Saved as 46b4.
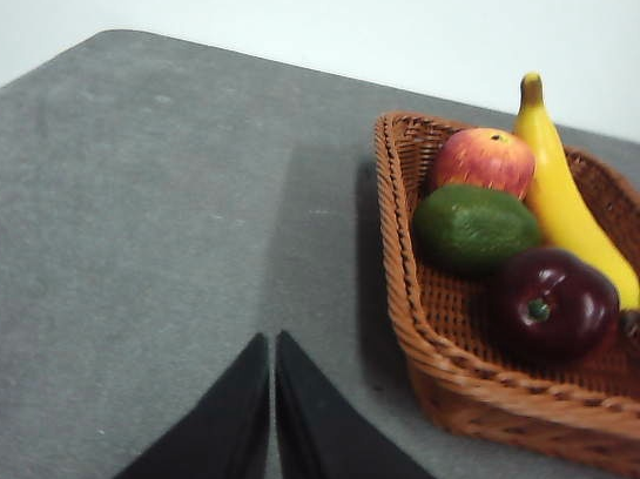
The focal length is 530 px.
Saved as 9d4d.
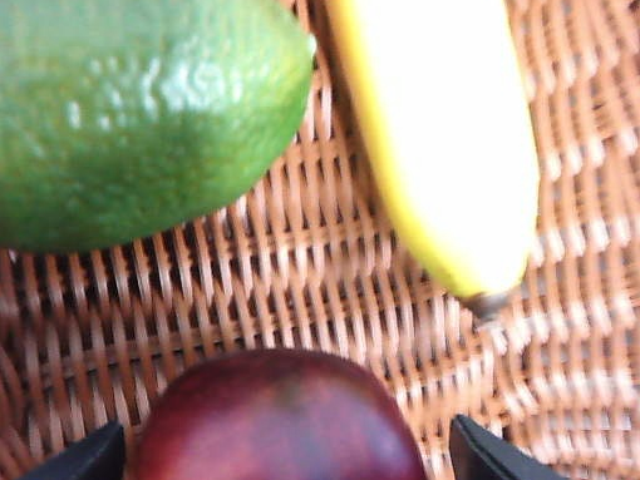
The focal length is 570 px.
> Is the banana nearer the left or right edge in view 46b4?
Right
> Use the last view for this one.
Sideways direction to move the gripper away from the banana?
Left
